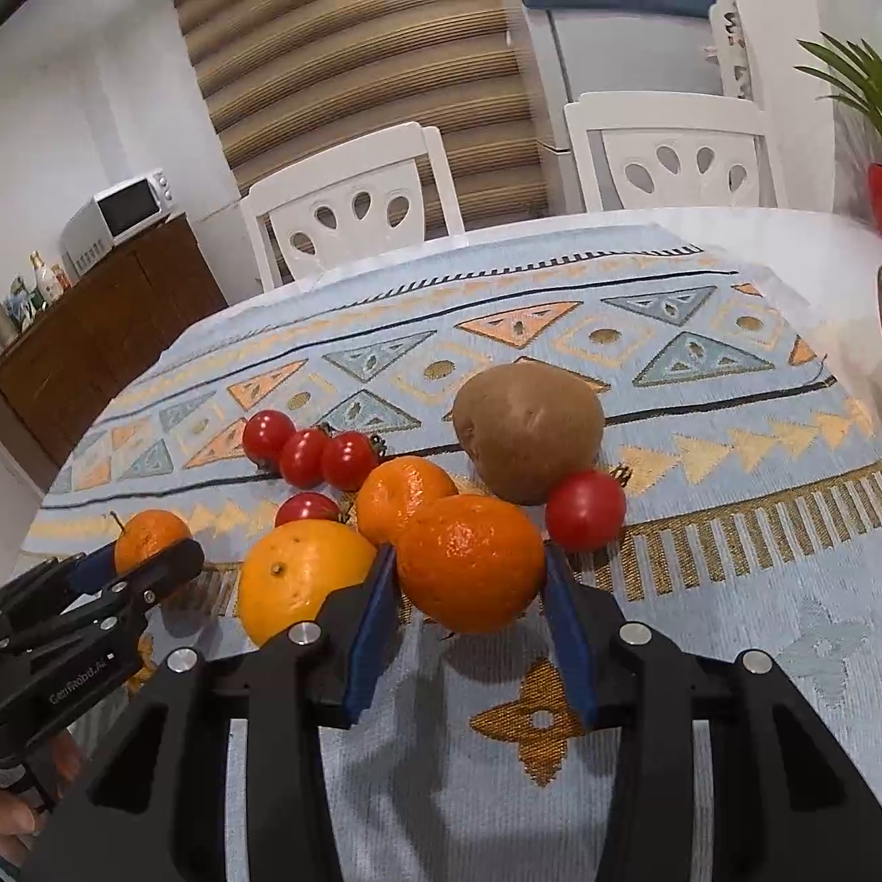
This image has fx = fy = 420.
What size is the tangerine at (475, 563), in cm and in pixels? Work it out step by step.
Physical size ≈ 4.0 cm
Edge pixels: (413, 518), (529, 603)
Apparent size = √((529 − 413)² + (603 − 518)²) = 144 px
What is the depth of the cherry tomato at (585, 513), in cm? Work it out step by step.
Physical size ≈ 2.8 cm
Edge pixels: (585, 471), (585, 551)
Apparent size = 551 − 471 = 80 px
Depth = focal length × physical size ÷ apparent size = 420 × 2.8 ÷ 80 = 14.7 cm
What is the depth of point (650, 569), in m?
0.138
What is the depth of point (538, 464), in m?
0.148
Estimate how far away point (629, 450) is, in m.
0.177
